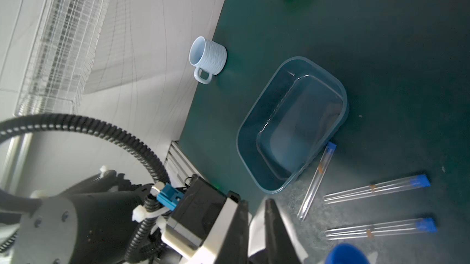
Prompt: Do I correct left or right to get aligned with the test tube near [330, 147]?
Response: For the test tube near [330, 147], it's right.

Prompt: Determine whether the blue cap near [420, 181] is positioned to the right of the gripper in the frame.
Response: yes

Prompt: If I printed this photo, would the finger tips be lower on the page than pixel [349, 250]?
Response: No.

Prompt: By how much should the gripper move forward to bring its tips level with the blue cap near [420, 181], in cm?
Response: Estimated 13.5 centimeters.

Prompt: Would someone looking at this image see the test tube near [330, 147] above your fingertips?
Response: Yes.

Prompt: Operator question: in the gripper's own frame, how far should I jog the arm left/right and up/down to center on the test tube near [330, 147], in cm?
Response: Move 14.3 centimeters to the right and 13.5 centimeters down.

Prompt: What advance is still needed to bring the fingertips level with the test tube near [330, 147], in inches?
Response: Around 8.8 inches to go.

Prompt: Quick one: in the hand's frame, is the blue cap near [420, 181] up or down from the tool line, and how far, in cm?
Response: The TCP, moving up or down in the gripper's own frame to center on the blue cap near [420, 181], needs to go 12.3 centimeters down.

